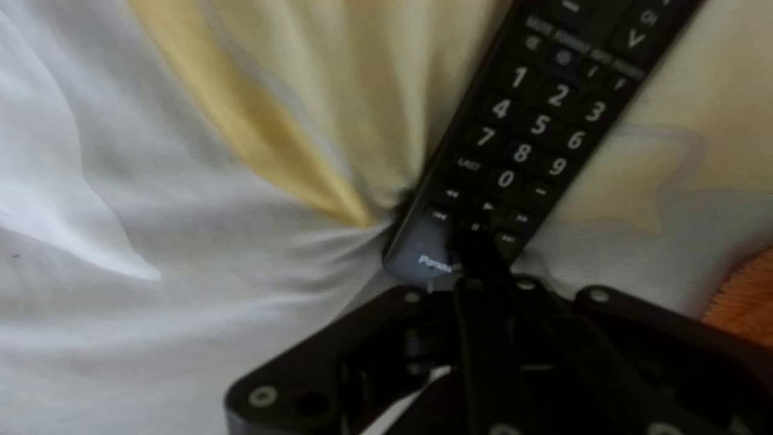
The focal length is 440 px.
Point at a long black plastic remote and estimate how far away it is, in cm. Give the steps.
Location: (578, 49)
Edge pixels: (472, 82), (584, 164)
Size in pixels = √((584 − 472)² + (164 − 82)²) = 139 px
Actual size ≈ 4.4 cm
Distance = focal length × actual size / size in pixels = 440 × 4.4 / 139 = 13.9 cm
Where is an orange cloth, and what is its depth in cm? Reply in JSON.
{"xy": [739, 313], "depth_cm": 13.9}
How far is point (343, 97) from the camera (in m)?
0.137
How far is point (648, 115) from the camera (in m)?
0.139
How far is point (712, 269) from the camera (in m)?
0.150
